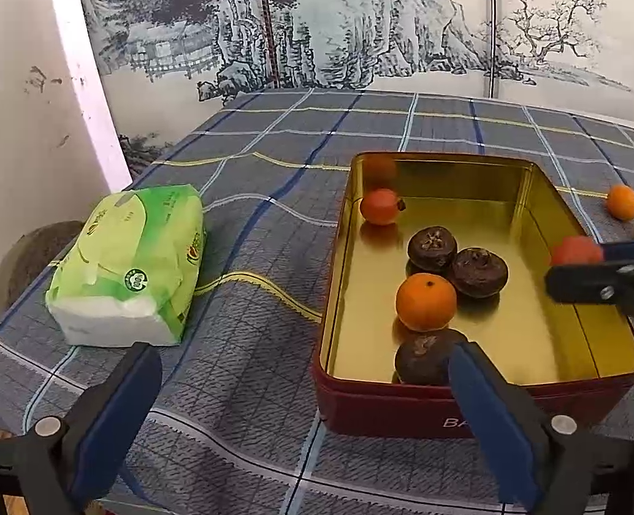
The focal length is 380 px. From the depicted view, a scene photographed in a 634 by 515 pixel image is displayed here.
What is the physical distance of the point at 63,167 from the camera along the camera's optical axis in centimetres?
83.8

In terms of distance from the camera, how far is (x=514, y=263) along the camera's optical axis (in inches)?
10.85

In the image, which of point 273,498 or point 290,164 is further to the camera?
point 290,164

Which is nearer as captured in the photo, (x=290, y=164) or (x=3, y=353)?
(x=3, y=353)

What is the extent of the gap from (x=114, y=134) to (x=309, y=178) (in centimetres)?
81.7

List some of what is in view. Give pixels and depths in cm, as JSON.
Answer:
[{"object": "green tissue pack", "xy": [130, 267], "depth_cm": 23.0}, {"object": "gold-lined red tin", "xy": [609, 352], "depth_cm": 17.0}, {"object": "small red tomato", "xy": [380, 206], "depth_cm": 30.8}]

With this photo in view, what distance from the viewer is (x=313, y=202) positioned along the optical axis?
0.361 metres

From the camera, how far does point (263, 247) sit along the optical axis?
0.274 m

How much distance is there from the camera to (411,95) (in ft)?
2.099

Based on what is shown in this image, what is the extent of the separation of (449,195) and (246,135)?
327 millimetres

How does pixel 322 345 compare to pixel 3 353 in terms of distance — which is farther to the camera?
pixel 3 353

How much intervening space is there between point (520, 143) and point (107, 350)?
53.5cm

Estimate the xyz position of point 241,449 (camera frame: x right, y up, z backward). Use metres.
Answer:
(-0.038, -0.100, -0.175)

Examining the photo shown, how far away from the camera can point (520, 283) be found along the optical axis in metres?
0.258

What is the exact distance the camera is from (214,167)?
449mm

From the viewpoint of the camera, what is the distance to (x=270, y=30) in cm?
71.8

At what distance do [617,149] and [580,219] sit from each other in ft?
0.948

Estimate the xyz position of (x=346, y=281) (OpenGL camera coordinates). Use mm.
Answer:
(22, -17, -273)
